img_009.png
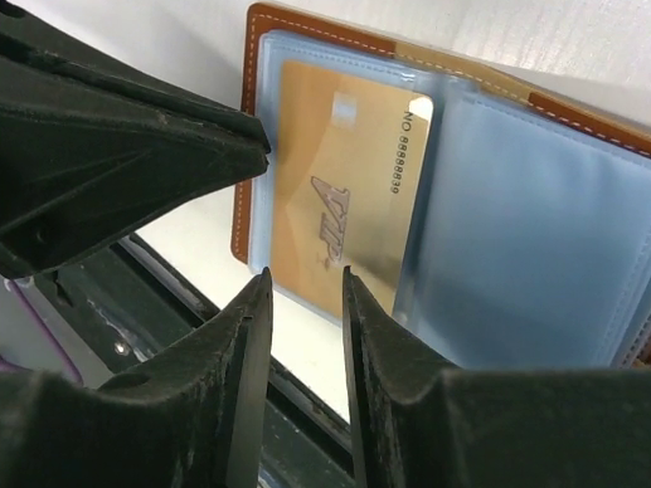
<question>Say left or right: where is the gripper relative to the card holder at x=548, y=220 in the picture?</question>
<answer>left</answer>
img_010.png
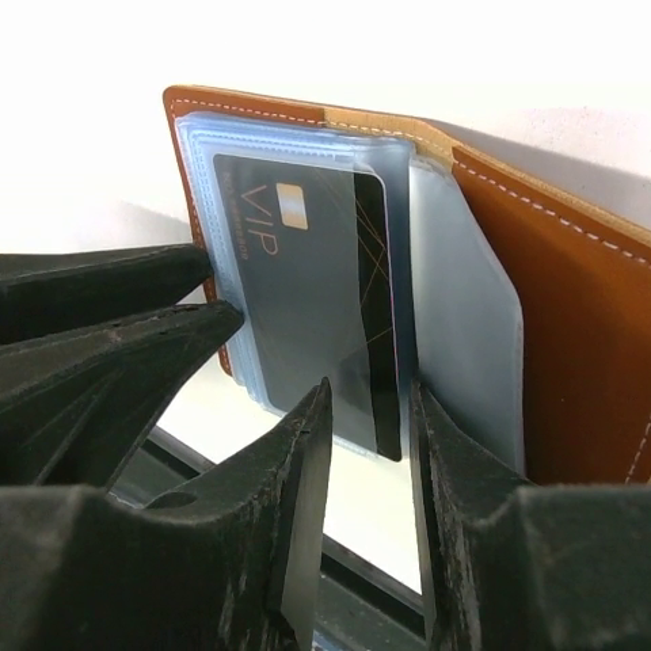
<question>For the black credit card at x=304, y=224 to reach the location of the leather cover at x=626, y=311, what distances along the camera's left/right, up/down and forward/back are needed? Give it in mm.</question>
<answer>right: 68 / down: 22 / back: 27</answer>
